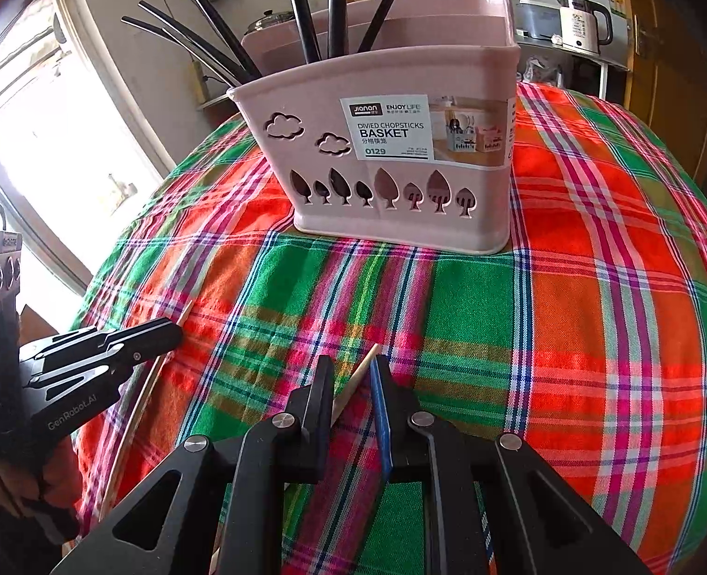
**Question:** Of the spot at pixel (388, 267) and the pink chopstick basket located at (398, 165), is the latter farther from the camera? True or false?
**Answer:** False

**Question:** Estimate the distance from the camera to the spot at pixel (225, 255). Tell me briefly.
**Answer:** 20.2 cm.

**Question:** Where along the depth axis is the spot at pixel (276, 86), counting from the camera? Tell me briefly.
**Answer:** About 10.9 cm from the camera.

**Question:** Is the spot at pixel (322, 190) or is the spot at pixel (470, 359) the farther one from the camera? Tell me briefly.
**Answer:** The spot at pixel (322, 190), I'd say.

